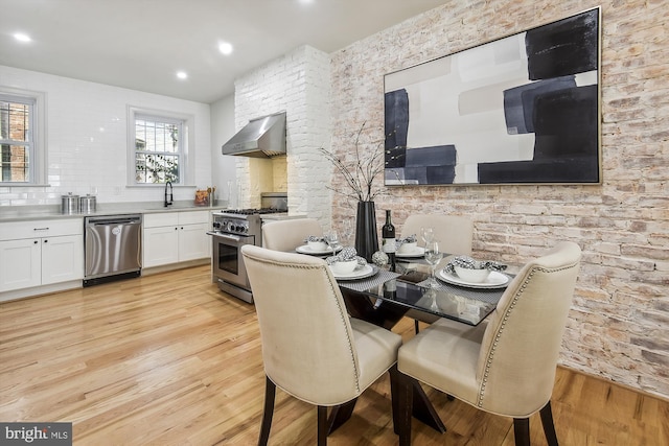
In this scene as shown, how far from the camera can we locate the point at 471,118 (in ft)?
8.09

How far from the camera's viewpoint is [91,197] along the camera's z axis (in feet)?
14.2

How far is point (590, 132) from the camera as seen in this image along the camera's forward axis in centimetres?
197

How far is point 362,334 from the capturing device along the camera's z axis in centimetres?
146

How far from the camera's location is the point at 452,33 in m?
2.61

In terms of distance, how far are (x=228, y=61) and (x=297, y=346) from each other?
3.69 meters

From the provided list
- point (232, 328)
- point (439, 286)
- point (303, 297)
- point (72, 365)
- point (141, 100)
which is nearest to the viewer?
point (303, 297)

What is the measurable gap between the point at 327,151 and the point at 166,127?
319cm

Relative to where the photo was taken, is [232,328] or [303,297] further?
[232,328]

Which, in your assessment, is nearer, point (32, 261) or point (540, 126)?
point (540, 126)

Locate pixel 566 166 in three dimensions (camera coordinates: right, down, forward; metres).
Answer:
(1.48, -0.36, 2.06)

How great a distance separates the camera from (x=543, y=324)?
102cm

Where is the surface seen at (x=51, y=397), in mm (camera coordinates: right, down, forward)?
(-1612, 995, 1843)

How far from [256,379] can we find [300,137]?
2445 millimetres

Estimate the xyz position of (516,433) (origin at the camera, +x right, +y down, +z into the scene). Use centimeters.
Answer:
(62, 72, 110)

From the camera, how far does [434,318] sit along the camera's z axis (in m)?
2.07

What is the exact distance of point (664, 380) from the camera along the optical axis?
181 centimetres

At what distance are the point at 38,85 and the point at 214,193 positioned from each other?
253 centimetres

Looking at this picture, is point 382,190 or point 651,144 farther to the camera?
point 382,190

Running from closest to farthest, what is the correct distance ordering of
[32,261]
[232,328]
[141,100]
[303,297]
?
[303,297]
[232,328]
[32,261]
[141,100]

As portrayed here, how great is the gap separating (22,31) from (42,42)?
202mm

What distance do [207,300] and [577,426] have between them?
10.6 ft

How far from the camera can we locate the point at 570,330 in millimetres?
2137
